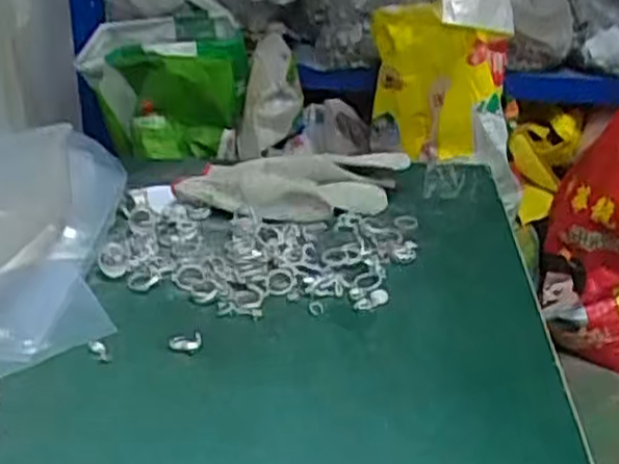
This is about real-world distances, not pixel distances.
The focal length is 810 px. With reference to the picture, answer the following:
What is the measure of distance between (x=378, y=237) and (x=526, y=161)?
49.09 inches

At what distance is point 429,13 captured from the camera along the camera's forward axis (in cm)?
147.2

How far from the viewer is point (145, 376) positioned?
503 mm

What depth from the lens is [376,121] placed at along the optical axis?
5.592 feet

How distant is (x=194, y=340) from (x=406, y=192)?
287 millimetres

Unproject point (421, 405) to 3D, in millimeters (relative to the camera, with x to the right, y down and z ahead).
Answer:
(66, 102, 476)

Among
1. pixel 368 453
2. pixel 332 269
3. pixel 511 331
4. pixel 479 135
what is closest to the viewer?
pixel 368 453

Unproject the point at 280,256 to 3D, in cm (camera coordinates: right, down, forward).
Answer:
(-2.2, 1.9, 62.2)

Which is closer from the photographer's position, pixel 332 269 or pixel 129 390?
pixel 129 390

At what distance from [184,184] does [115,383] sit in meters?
0.263

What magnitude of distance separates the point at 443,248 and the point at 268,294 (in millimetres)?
160

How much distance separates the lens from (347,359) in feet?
1.711

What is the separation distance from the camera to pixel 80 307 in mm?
557

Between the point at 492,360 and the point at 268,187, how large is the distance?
10.13 inches

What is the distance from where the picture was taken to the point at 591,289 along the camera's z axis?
5.577 feet

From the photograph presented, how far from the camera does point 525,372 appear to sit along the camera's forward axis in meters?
0.506

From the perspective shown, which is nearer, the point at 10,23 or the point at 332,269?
the point at 332,269

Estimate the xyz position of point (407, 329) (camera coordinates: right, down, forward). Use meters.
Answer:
(0.067, 0.067, 0.556)

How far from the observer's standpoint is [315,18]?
6.072ft

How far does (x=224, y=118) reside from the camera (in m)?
1.832

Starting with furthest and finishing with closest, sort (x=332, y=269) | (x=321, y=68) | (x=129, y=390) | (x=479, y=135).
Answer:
(x=321, y=68), (x=479, y=135), (x=332, y=269), (x=129, y=390)

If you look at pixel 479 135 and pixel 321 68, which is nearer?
pixel 479 135

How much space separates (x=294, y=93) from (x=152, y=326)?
115.4 centimetres
